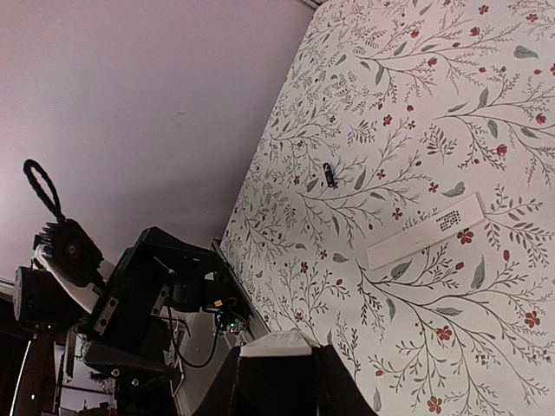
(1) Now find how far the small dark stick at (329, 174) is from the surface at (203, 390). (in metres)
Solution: roughly 0.61 m
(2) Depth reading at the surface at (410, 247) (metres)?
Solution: roughly 0.30 m
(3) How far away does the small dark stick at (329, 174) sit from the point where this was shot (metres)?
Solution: roughly 0.44 m
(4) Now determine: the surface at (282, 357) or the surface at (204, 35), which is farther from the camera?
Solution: the surface at (204, 35)
